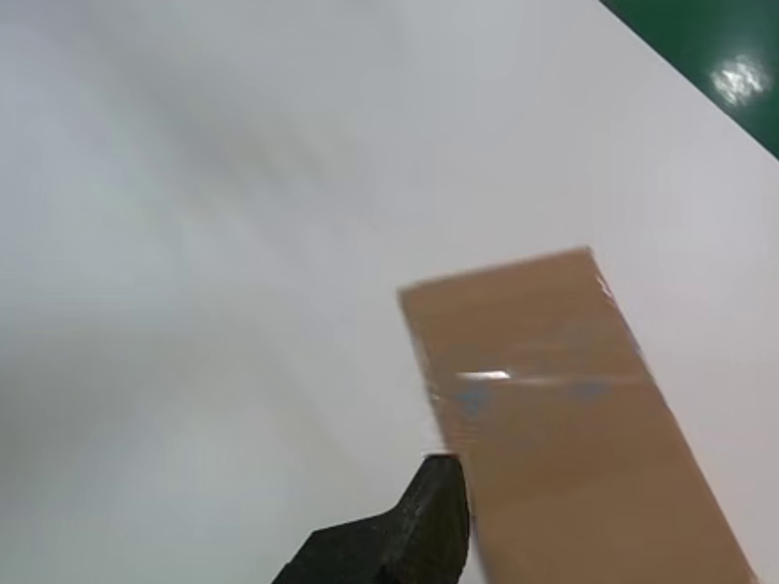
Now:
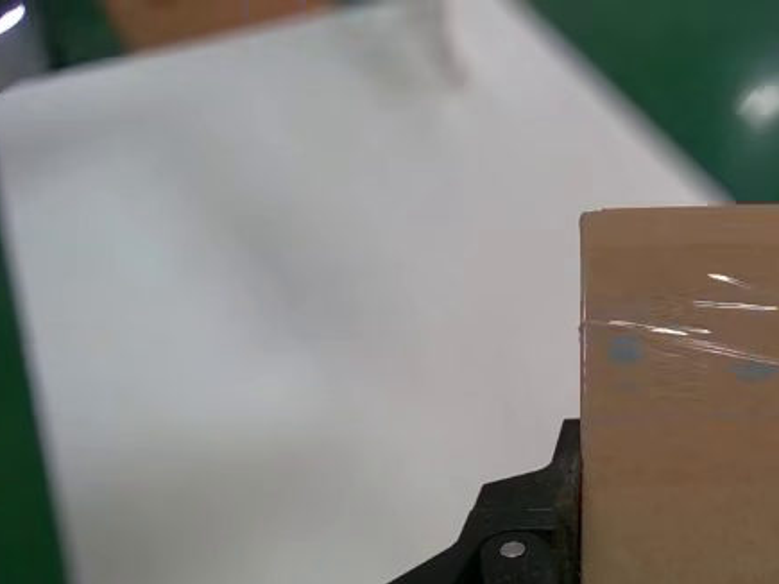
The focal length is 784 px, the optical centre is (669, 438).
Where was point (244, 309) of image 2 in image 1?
[183, 168]
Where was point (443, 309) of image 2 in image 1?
[407, 170]
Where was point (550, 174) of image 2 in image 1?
[531, 36]
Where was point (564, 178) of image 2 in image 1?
[547, 40]
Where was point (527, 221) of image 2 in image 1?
[504, 83]
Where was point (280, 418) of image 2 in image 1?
[218, 279]
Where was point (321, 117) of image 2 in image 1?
out of view
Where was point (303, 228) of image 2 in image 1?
[253, 87]
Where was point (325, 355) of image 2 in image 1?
[272, 216]
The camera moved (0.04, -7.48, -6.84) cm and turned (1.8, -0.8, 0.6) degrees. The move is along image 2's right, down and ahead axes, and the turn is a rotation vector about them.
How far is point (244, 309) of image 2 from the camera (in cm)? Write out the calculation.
Match in image 1: (183, 168)
Lens distortion: small
Corrected for the turn = (183, 168) rotated by (-1.8, 0.8, -0.6) degrees = (200, 202)
Shift in y = 202 - 309 = -107 px
Pixels from centre = 202 - 438 = -236 px
Depth = (focal length · move down - pixels from centre · move ahead) / shift = (784 · (-7.48) - (-236) · (-6.84)) / (-107) = (-5864.32 - 1614.24) / (-107) = -7478.56 / (-107) = 69.9 cm
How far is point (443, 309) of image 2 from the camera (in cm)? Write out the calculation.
Match in image 1: (407, 170)
Lens distortion: small
Corrected for the turn = (407, 170) rotated by (-1.8, 0.8, -0.6) degrees = (419, 201)
Shift in y = 201 - 309 = -108 px
Pixels from centre = 201 - 438 = -237 px
Depth = (focal length · move down - pixels from centre · move ahead) / shift = (784 · (-7.48) - (-237) · (-6.84)) / (-108) = (-5864.32 - 1621.08) / (-108) = -7485.4 / (-108) = 69.3 cm
